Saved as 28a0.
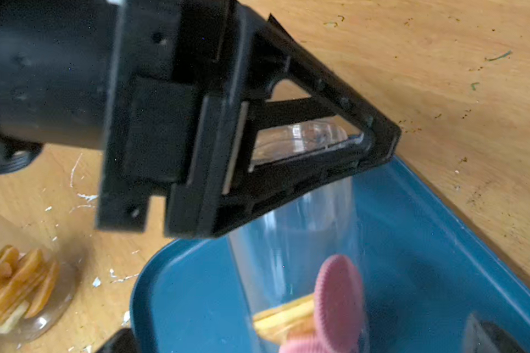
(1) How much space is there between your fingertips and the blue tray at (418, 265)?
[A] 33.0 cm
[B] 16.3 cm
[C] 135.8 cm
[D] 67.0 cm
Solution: [B]
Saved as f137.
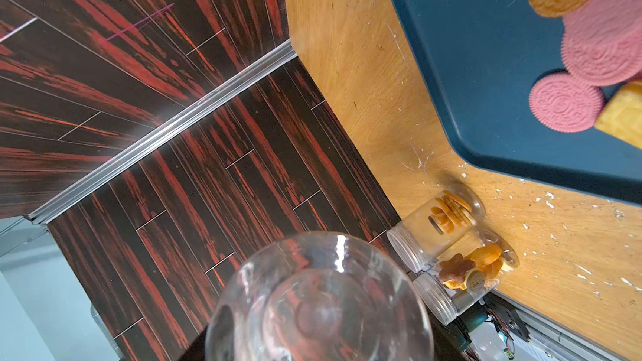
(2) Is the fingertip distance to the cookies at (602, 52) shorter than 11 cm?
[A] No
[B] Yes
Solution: [A]
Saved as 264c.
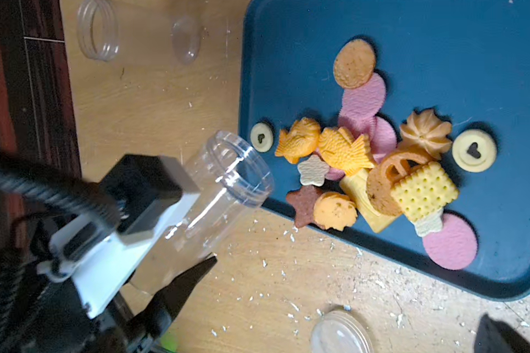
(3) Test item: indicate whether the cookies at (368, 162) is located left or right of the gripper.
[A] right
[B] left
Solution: [A]
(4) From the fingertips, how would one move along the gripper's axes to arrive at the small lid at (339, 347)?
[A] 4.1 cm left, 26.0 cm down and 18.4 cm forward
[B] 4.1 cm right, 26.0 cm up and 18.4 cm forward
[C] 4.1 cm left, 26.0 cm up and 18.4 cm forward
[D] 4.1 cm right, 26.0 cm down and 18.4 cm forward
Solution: [D]
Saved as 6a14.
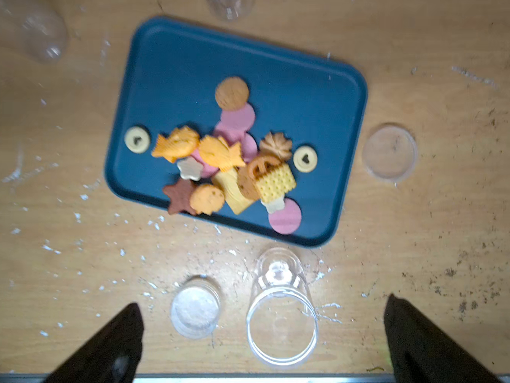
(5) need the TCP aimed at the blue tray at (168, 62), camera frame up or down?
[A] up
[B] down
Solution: [A]
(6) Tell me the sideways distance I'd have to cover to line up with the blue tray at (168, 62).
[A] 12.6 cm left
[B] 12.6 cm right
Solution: [A]
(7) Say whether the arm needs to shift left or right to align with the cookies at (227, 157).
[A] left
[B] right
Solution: [A]
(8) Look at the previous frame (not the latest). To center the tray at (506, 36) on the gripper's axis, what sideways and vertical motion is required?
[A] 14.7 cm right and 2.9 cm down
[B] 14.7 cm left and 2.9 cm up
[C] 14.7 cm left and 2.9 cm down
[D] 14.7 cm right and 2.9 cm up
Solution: [D]
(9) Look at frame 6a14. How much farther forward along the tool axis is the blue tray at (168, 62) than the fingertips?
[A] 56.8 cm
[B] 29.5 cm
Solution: [B]
